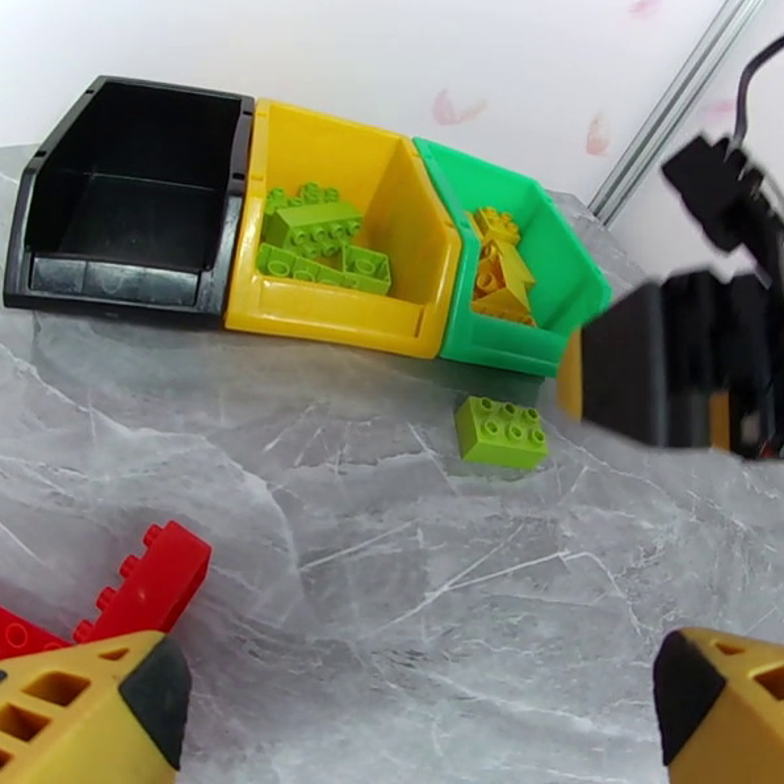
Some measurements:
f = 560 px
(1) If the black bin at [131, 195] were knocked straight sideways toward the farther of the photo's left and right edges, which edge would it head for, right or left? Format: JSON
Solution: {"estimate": "right"}
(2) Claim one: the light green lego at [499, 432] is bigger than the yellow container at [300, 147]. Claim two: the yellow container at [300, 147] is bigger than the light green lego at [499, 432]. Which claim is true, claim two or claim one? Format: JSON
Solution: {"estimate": "claim two"}
